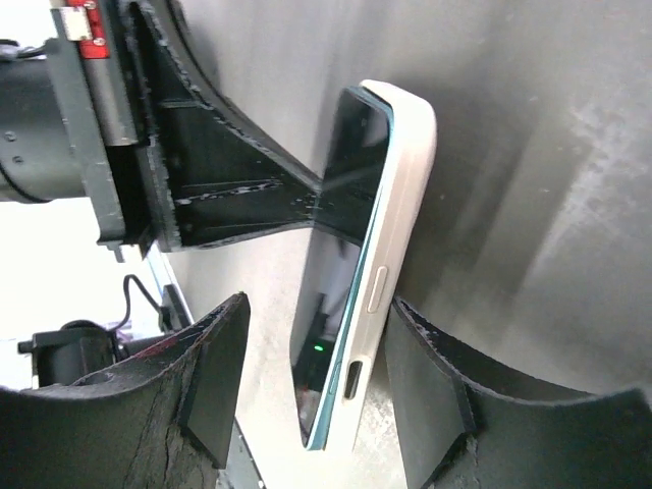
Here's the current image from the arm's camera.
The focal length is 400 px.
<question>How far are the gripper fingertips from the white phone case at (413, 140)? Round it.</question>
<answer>approximately 0.07 meters</answer>
